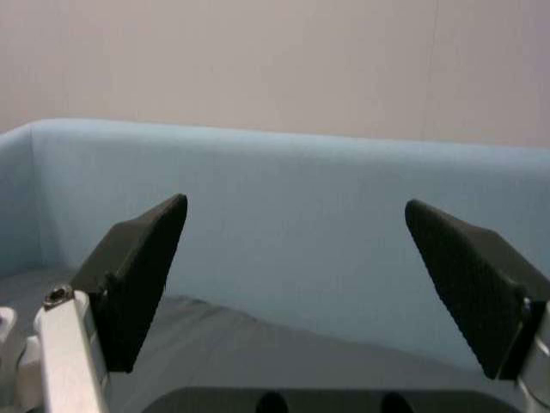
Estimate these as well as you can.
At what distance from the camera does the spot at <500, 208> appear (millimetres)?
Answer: about 574 mm
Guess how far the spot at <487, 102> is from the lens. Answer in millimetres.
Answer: about 616 mm
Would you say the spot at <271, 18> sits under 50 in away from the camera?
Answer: yes
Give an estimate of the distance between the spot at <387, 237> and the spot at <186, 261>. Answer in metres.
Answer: about 0.538 m
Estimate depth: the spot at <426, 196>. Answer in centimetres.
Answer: about 59.9 cm
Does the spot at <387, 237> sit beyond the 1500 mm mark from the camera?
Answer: no
